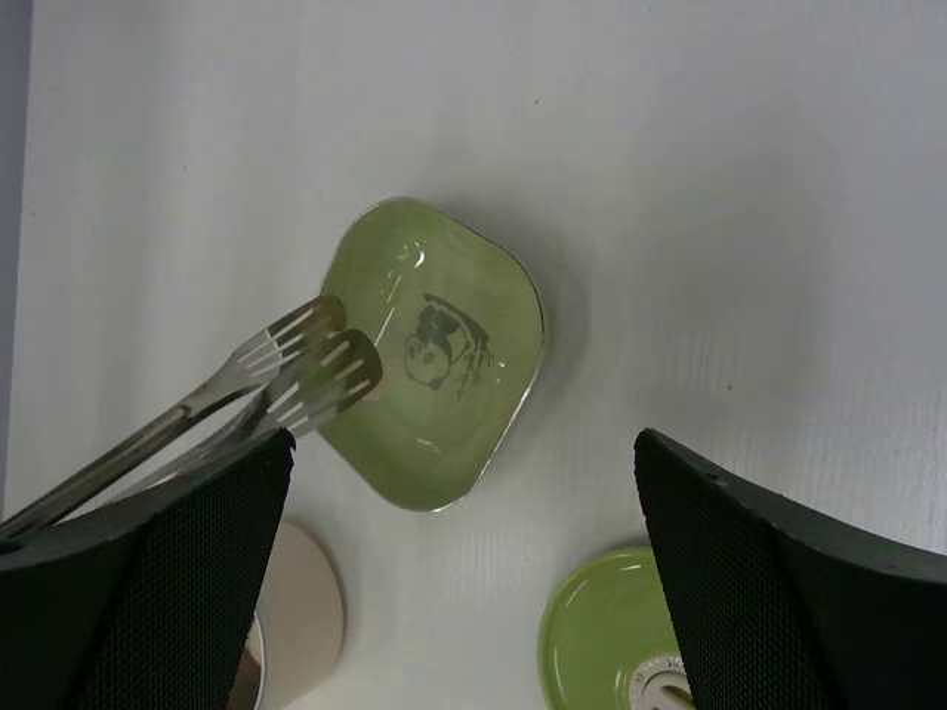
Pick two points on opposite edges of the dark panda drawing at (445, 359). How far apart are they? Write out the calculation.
Actual size ≈ 4.6 cm
Edges: (433, 390), (464, 314)
Size in pixels = √((464 - 433)² + (390 - 314)²) = 82 px
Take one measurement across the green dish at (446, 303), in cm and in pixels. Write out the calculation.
Actual size ≈ 14.0 cm
Edges: (352, 463), (480, 236)
Size in pixels = √((480 - 352)² + (463 - 236)²) = 261 px
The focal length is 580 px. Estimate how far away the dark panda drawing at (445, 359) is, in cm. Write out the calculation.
Distance from the camera = focal length · actual size / size in pixels = 580 · 4.6 / 82 = 32.5 cm
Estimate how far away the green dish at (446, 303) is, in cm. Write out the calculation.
Distance from the camera = focal length · actual size / size in pixels = 580 · 14.0 / 261 = 31.1 cm
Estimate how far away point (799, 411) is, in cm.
22.6
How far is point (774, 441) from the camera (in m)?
0.231
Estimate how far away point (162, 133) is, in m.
0.489
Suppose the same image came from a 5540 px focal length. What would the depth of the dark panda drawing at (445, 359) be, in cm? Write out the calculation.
Distance from the camera = focal length · actual size / size in pixels = 5540 · 4.6 / 82 = 310.8 cm
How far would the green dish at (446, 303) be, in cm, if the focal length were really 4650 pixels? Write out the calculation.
Distance from the camera = focal length · actual size / size in pixels = 4650 · 14.0 / 261 = 249.4 cm
